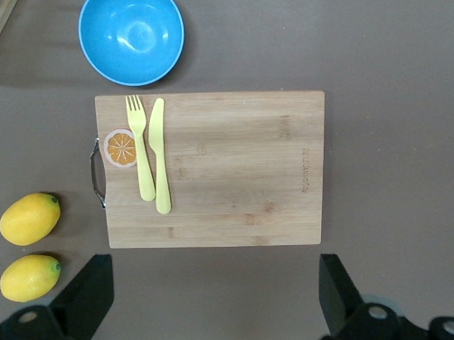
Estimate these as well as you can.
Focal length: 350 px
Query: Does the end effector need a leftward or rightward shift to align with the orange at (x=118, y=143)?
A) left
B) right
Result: A) left
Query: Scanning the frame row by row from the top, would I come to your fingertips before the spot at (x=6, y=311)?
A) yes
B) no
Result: A) yes
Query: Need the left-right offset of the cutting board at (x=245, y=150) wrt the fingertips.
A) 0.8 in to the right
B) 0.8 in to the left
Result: A) 0.8 in to the right
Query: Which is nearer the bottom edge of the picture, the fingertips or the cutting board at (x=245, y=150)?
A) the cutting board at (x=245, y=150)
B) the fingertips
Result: B) the fingertips
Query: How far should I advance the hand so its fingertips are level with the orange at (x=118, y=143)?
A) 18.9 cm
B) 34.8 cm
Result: B) 34.8 cm
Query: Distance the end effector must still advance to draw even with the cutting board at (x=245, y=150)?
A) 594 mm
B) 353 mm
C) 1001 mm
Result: B) 353 mm
